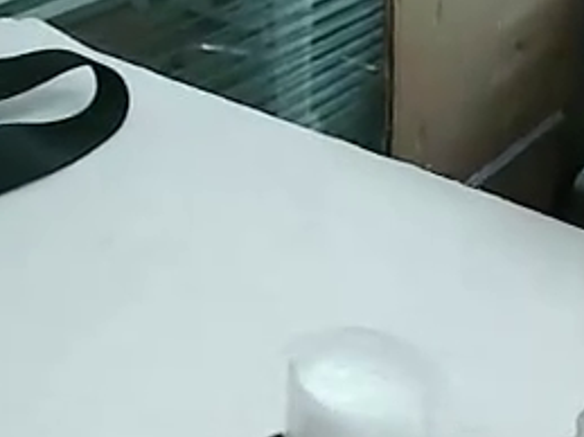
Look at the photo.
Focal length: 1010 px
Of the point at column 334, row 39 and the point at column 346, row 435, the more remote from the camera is the point at column 334, row 39.
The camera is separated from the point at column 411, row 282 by 22.0 inches.
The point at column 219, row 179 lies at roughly 25.7 inches from the camera.
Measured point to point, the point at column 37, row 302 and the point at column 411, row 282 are 7.8 inches apart.
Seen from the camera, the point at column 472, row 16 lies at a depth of 61.6 inches.
